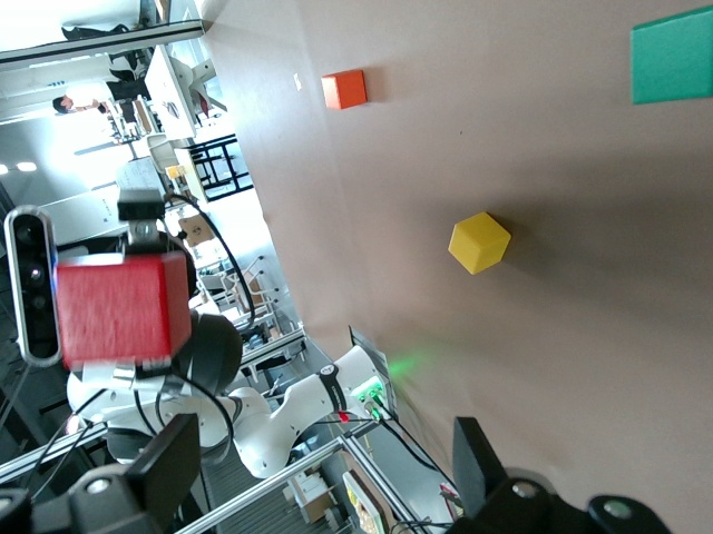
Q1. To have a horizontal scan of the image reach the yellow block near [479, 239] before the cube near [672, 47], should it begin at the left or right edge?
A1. left

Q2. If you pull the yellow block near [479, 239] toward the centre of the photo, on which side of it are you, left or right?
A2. left

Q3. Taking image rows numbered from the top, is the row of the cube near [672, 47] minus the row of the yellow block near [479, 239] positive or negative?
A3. negative

